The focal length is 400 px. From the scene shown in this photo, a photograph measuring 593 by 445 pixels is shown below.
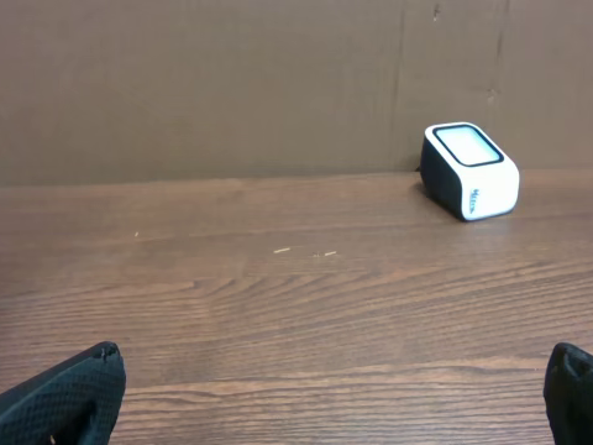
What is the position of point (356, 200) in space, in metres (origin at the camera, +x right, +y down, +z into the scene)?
(0.083, -0.030, 0.551)

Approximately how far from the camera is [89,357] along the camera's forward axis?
0.270ft

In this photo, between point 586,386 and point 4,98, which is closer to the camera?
point 586,386

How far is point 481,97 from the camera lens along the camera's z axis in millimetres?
585

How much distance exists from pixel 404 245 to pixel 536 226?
0.583 feet

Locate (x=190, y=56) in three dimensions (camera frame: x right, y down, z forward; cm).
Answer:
(-14.4, -22.8, 56.2)

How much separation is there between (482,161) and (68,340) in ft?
1.567

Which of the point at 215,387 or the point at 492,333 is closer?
the point at 215,387

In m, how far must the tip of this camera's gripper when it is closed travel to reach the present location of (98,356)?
0.049

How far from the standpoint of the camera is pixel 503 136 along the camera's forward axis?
0.615m

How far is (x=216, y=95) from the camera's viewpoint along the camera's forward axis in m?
0.587

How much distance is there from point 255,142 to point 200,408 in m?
0.420

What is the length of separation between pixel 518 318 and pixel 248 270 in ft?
0.858

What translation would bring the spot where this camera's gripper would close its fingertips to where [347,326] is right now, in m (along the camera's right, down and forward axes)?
(0.038, 0.056, 0.248)

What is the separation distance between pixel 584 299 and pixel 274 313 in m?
0.291

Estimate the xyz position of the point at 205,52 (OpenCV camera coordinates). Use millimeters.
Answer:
(-123, -232, 559)

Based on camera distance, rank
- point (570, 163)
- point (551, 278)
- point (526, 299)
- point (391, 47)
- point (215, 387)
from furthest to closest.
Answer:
1. point (570, 163)
2. point (391, 47)
3. point (551, 278)
4. point (526, 299)
5. point (215, 387)

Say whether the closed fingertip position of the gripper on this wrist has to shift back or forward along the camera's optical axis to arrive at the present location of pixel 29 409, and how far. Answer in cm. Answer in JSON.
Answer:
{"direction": "back", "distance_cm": 2.9}

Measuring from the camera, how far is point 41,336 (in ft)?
1.152

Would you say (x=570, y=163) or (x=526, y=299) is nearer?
(x=526, y=299)

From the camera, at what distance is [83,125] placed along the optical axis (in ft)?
2.001

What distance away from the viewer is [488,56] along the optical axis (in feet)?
1.833

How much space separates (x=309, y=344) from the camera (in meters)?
0.329

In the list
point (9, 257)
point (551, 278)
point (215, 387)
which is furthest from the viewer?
point (9, 257)

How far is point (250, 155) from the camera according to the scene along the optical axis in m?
0.629

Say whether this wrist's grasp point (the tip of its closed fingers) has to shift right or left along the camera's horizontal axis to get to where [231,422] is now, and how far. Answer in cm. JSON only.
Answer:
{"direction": "left", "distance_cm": 5.0}

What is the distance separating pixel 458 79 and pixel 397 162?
0.151 m
